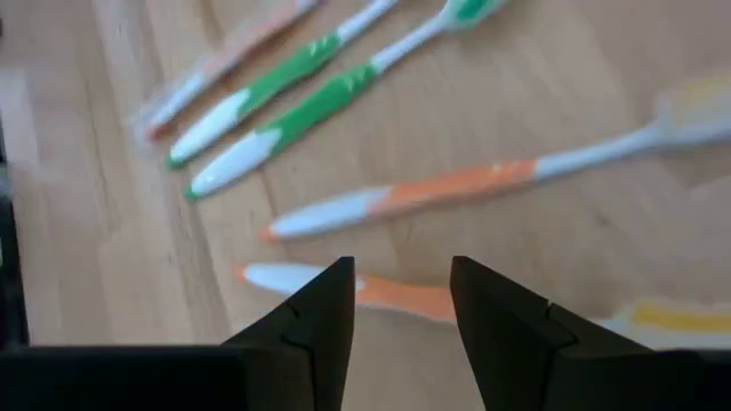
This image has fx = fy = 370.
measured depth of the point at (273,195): 17 centimetres
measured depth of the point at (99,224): 23 centimetres
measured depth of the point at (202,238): 19 centimetres
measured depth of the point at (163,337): 20 centimetres
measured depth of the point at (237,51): 18 centimetres
